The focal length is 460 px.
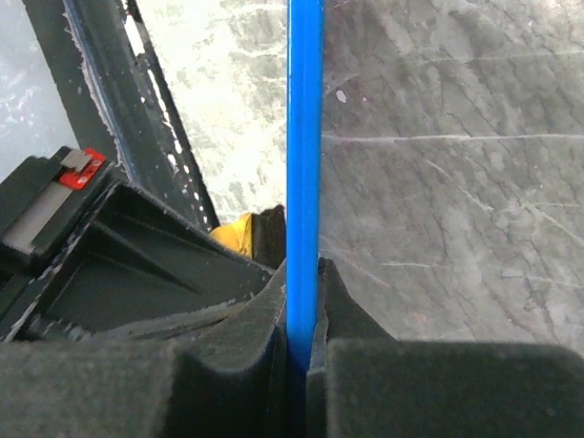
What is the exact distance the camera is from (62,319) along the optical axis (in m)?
0.15

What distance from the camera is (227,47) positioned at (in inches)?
12.35

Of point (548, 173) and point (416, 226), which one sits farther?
point (416, 226)

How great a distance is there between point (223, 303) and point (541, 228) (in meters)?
0.16

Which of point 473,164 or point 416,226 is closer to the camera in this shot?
point 473,164

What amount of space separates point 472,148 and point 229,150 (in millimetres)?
171

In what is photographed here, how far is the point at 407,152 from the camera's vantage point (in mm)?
258

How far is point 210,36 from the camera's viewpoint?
1.048 feet

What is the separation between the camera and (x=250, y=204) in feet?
1.09

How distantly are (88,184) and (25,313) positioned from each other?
48 mm

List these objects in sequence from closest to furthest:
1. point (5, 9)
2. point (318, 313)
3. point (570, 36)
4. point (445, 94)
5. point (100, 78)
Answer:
point (318, 313), point (570, 36), point (445, 94), point (100, 78), point (5, 9)

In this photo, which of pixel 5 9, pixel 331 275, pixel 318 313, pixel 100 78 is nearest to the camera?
pixel 318 313

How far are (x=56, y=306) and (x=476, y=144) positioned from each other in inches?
8.02

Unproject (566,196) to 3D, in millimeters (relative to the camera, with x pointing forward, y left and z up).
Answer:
(216, -137, 11)

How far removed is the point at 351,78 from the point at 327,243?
0.11 meters

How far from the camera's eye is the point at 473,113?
0.761 ft

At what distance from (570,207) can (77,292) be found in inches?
8.68

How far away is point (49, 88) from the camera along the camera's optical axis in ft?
1.42

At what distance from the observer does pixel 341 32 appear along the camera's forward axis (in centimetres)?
26.3

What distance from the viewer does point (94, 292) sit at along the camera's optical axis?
6.39 inches

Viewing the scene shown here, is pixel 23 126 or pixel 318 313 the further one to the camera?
pixel 23 126

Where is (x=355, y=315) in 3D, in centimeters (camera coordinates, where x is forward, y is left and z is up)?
(9.4, -1.3, -2.0)

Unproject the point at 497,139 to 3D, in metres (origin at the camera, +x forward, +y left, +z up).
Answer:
(0.228, -0.107, 0.041)
